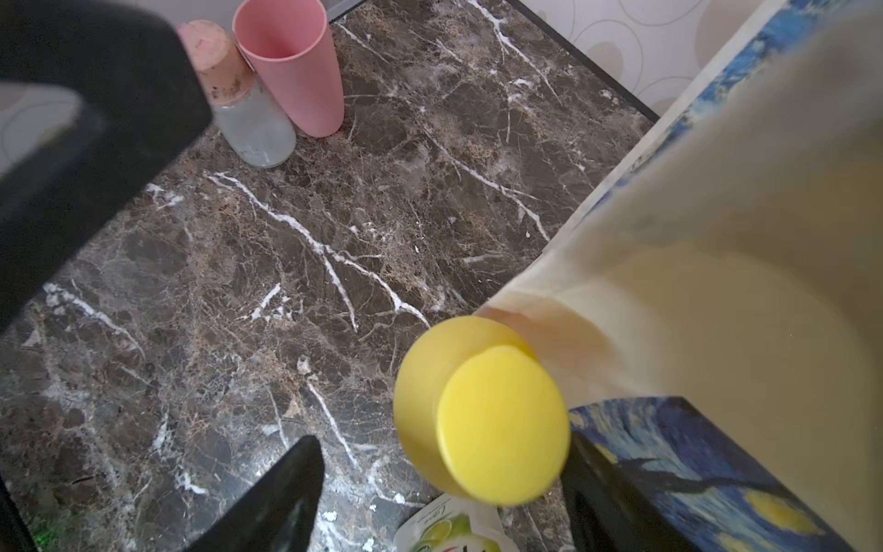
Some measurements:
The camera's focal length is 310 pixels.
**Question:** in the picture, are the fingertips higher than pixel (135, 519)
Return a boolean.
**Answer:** true

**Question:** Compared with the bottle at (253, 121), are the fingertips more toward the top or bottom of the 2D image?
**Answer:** bottom

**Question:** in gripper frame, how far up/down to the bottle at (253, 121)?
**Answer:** 7.8 centimeters up

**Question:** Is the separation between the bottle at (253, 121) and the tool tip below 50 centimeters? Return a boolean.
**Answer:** true

